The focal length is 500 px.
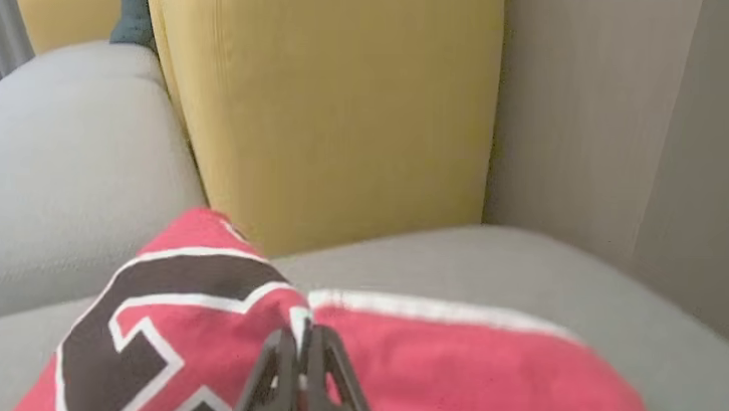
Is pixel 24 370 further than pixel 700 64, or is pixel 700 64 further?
pixel 700 64

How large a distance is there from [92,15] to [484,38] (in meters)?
2.376

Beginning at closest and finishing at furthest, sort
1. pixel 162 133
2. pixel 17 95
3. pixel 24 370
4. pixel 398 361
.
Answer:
pixel 398 361
pixel 24 370
pixel 162 133
pixel 17 95

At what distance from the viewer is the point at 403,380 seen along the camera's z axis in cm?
20.9

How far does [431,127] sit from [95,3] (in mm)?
2354

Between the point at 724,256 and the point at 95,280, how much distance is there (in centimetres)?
61.8

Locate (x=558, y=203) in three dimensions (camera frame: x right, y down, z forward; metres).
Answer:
(0.188, 0.001, 0.521)

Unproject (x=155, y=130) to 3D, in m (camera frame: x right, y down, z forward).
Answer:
(-0.386, -0.141, 0.915)

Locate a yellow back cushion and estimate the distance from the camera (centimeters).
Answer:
[337, 63], 47.4 centimeters

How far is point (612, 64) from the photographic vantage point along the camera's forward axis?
17.55 inches

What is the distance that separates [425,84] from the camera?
513 mm

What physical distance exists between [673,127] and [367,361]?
32.3cm

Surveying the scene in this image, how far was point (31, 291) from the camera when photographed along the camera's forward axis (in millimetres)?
482

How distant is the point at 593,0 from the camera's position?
0.450m

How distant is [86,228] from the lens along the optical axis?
1.761 feet

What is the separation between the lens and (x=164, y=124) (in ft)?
3.247

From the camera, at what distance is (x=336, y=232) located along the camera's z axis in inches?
21.05
